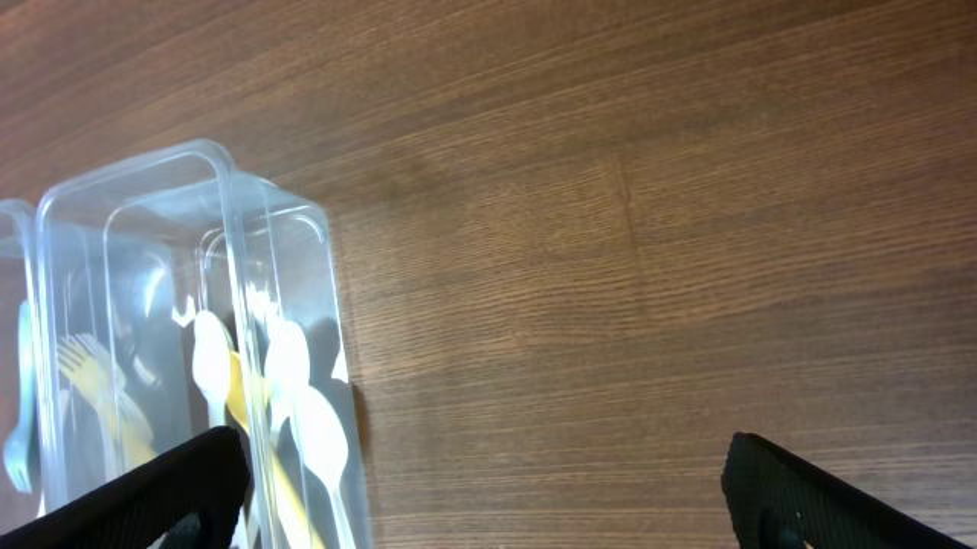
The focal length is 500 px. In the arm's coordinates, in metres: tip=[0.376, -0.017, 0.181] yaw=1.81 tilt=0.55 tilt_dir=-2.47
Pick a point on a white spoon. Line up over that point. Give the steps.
White spoon: pixel (286, 359)
Where the gripper would land: (570, 355)
Offset right in the image: about -0.188 m
Offset up in the image: about -0.009 m
Image right, in the arm's axes = (cos(yaw), sin(yaw)) = (cos(1.81), sin(1.81)) = (-0.237, 0.972)
Image up, in the arm's axes = (-sin(yaw), cos(yaw)) = (-0.972, -0.237)
Move = offset right * image right + offset up * image up = -0.188 * (-0.237, 0.972) + (-0.009) * (-0.972, -0.237) = (0.053, -0.181) m
Goal = tip + move = (0.376, -0.017) + (0.053, -0.181) = (0.429, -0.198) m
Distance to move = sqrt(0.053^2 + (-0.181)^2) = 0.189 m
Lined up before moving (within 0.02 m)? 0.189 >= 0.02, so no
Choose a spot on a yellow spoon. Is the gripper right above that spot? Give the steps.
Yellow spoon: pixel (293, 517)
Where the gripper would land: (570, 355)
Offset right in the image: about -0.174 m
Offset up in the image: about -0.109 m
Image right, in the arm's axes = (cos(yaw), sin(yaw)) = (cos(1.81), sin(1.81)) = (-0.237, 0.972)
Image up, in the arm's axes = (-sin(yaw), cos(yaw)) = (-0.972, -0.237)
Move = offset right * image right + offset up * image up = -0.174 * (-0.237, 0.972) + (-0.109) * (-0.972, -0.237) = (0.147, -0.143) m
Goal = tip + move = (0.376, -0.017) + (0.147, -0.143) = (0.523, -0.160) m
Distance to move = sqrt(0.147^2 + (-0.143)^2) = 0.205 m
Lined up (within 0.02 m)? 0.205 >= 0.02, so no
